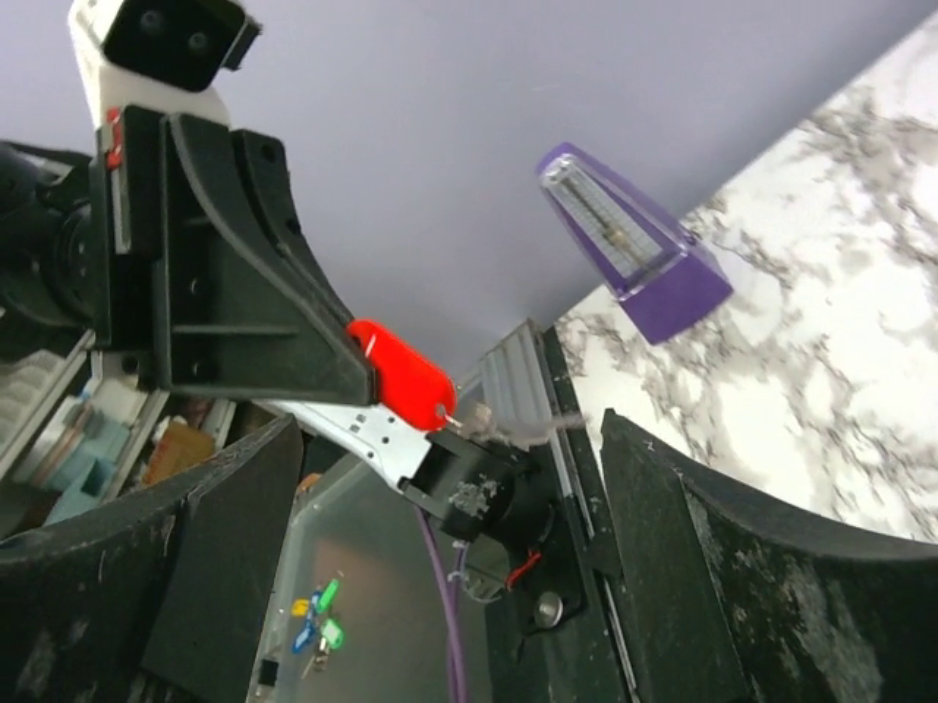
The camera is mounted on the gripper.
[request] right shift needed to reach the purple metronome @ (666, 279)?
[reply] yep
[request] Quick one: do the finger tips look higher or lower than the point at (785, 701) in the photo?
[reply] The finger tips are higher in the photo.
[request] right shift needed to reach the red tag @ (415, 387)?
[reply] nope
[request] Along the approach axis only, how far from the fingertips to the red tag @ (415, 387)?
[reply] I'd say 28 mm.
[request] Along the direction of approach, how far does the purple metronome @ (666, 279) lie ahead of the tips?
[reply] Roughly 306 mm.
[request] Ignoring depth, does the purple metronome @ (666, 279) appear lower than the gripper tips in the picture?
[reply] Nope.
